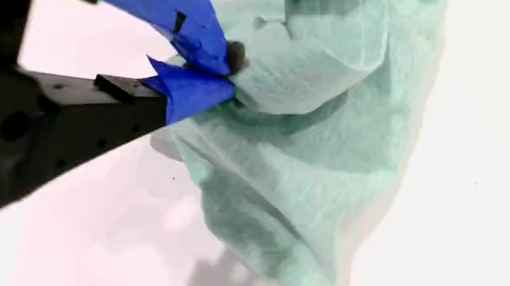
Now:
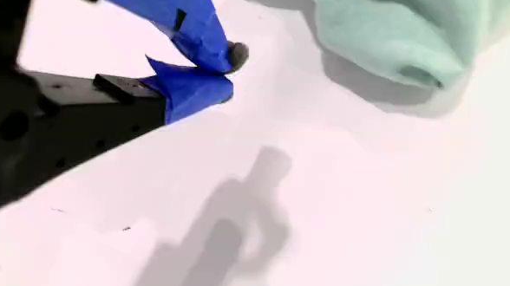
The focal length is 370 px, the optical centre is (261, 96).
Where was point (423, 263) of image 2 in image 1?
out of view
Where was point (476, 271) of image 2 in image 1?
out of view
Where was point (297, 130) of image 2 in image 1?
[214, 252]
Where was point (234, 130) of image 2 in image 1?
[164, 252]
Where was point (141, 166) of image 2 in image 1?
out of view
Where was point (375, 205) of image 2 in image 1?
out of view
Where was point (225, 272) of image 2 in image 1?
out of view
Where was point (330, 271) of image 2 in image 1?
out of view
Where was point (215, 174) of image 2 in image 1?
out of view
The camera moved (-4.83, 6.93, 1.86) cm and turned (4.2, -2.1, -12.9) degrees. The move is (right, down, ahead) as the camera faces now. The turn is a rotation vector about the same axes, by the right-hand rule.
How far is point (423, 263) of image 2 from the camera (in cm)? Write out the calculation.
Same point in image 1: out of view, so can't triangulate
Depth by eye ≈ 10.9 cm
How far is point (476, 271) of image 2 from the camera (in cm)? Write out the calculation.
Same point in image 1: out of view, so can't triangulate
Depth by eye ≈ 10.2 cm
